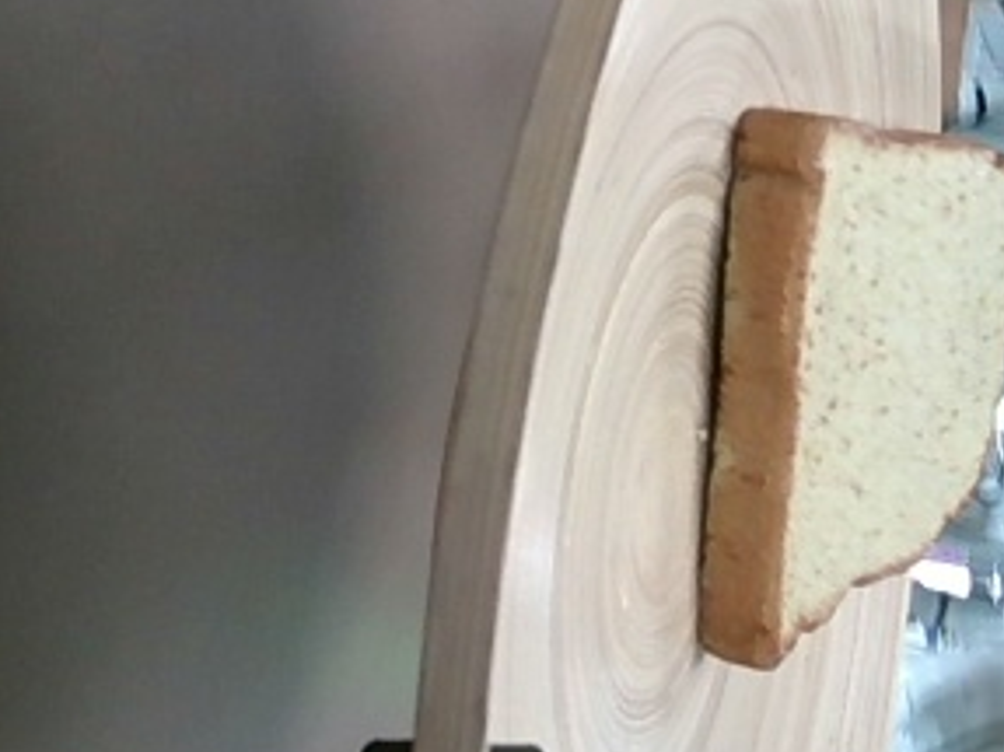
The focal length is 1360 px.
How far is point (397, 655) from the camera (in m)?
0.54
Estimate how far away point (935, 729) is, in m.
1.07
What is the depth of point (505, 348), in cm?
13.8
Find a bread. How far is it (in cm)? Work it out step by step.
Pixel: (872, 250)
Edges: (848, 589), (883, 136)
Apparent span = √((883 − 848)² + (589 − 136)²) = 454 px
Real span ≈ 8.9 cm
Depth = focal length × real span / apparent span = 1360 × 8.9 / 454 = 26.7 cm
